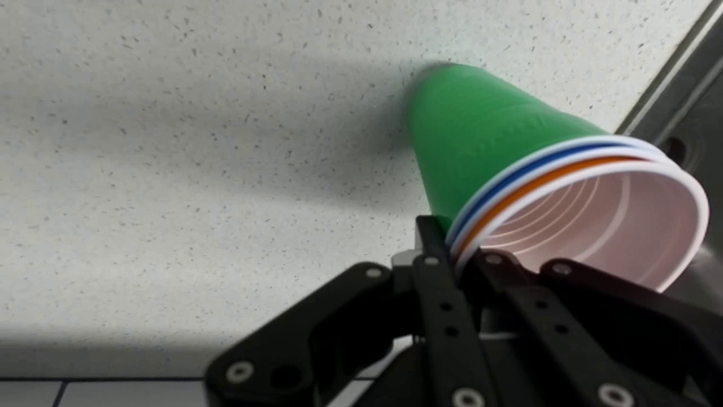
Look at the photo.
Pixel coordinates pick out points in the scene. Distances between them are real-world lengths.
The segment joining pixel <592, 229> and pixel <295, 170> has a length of 18.1 cm.
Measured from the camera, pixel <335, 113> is 25.5 cm away.
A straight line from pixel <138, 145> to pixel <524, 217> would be 23.0 cm long.
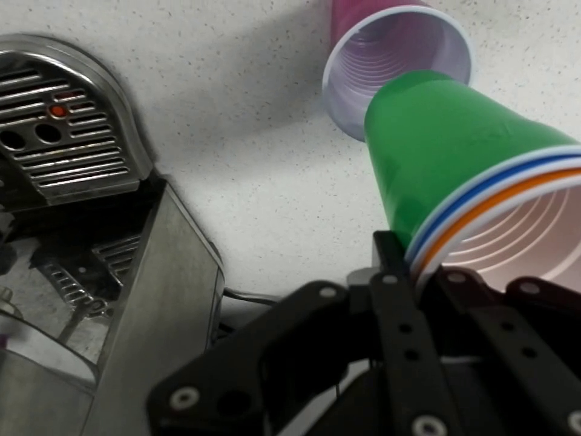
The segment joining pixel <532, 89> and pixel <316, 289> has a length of 36.3 cm.
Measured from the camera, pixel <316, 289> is 12.0 cm away.
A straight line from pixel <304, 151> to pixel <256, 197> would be 8.2 cm long.
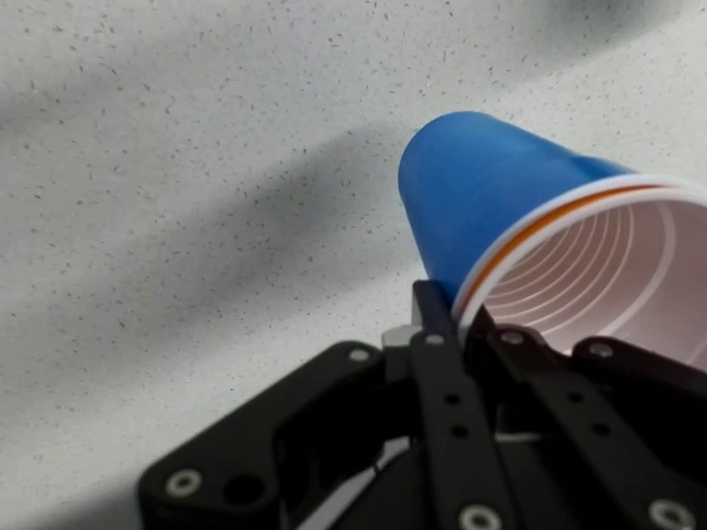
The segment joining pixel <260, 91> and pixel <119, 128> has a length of 7.7 cm.
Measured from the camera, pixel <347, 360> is 11.8 cm away.
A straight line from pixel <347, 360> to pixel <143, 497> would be 5.0 cm long.
